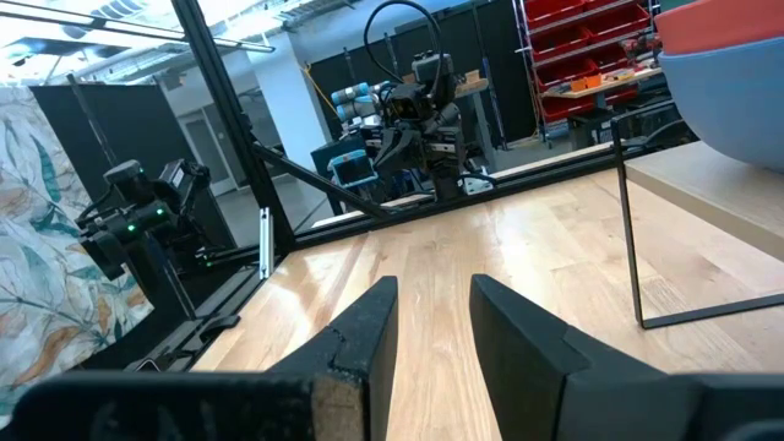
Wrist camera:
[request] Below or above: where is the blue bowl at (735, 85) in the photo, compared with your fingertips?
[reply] Above.
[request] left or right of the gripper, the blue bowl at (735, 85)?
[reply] Right.
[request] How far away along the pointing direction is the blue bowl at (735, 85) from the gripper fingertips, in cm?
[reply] 8.3 cm.
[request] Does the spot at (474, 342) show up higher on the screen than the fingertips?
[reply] No.
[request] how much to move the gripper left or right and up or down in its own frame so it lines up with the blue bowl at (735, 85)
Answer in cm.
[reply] Right by 13.6 cm, up by 5.2 cm.
